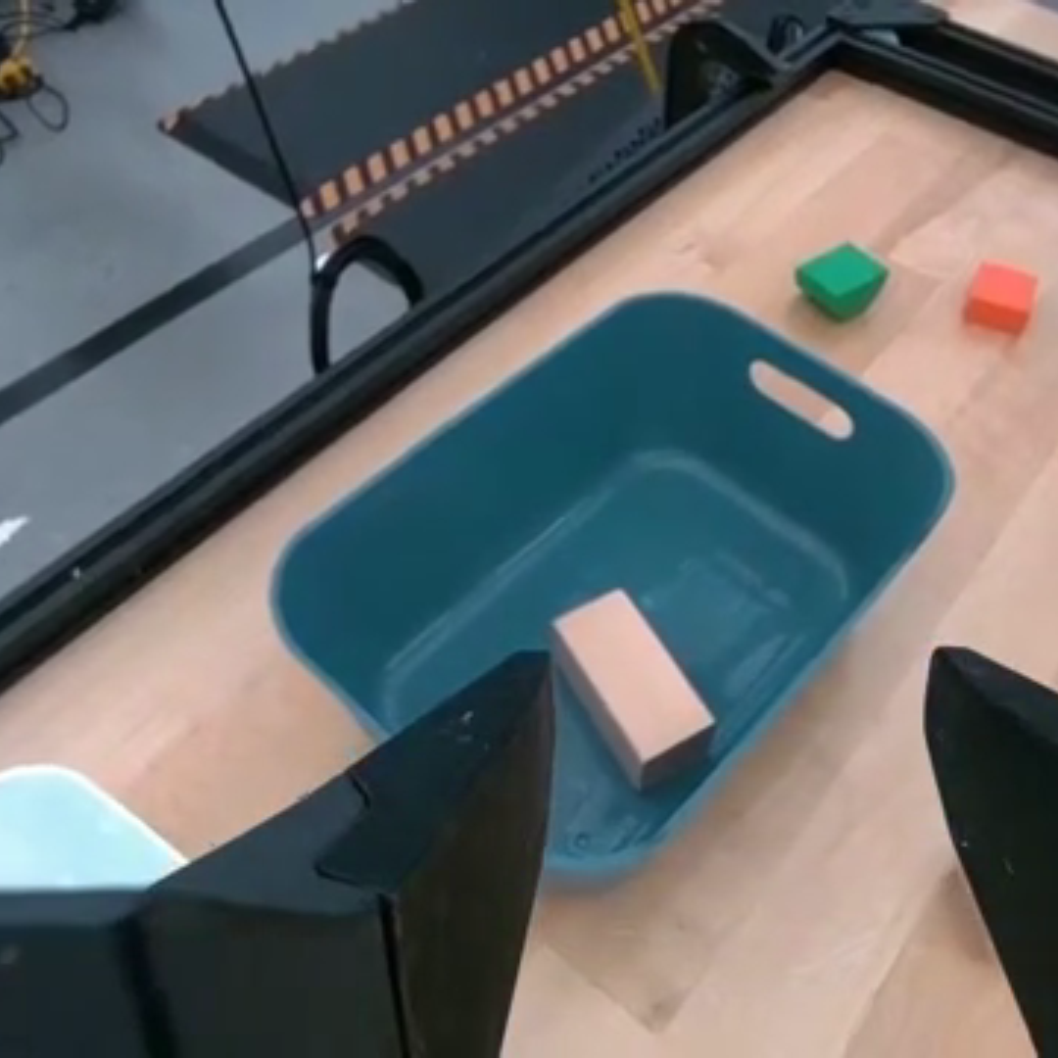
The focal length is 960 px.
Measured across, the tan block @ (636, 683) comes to 4 cm.
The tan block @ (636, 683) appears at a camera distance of 33 cm.
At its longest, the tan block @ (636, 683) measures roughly 7 cm.
